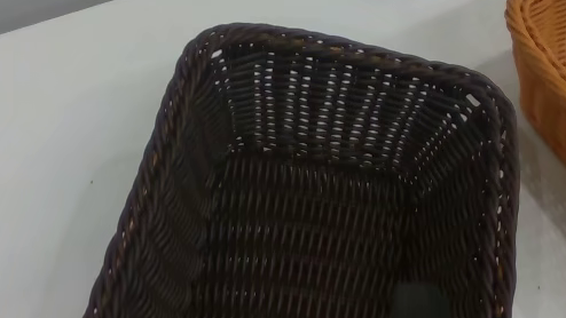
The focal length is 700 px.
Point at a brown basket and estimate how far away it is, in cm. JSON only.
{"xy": [319, 171], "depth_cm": 49.6}
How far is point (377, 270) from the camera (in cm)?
46.0
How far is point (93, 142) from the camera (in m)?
0.52
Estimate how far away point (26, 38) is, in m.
0.57
